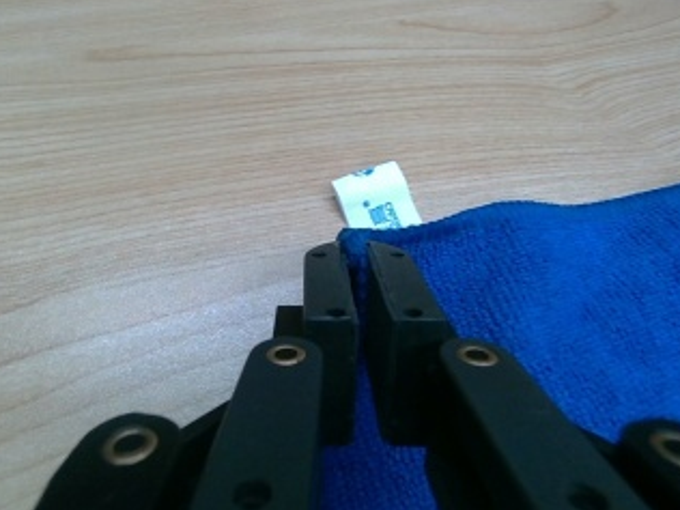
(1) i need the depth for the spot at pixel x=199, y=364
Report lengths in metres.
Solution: 0.108 m
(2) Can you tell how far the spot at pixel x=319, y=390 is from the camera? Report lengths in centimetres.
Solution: 6.2 cm
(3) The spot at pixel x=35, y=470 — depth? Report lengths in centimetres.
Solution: 9.3 cm
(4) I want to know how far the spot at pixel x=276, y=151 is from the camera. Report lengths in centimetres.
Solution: 14.5 cm
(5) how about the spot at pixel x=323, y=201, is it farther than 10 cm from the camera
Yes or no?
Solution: Yes
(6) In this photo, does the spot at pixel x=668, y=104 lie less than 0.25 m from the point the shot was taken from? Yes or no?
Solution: Yes
